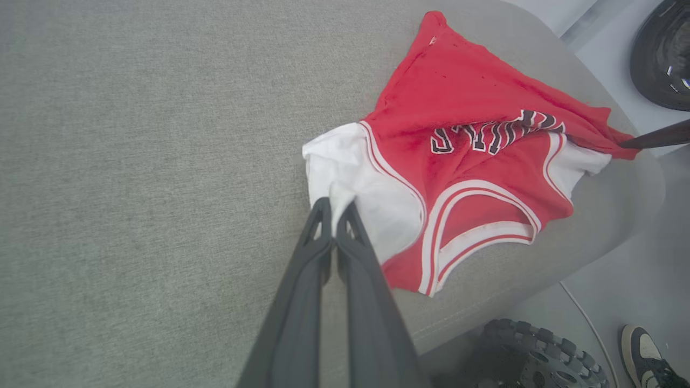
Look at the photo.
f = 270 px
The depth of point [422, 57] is 12.7 inches.
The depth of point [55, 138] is 7.1 inches.
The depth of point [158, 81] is 8.7 inches.
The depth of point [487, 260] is 10.1 inches.
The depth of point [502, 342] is 18.7 inches.
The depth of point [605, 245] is 13.2 inches.
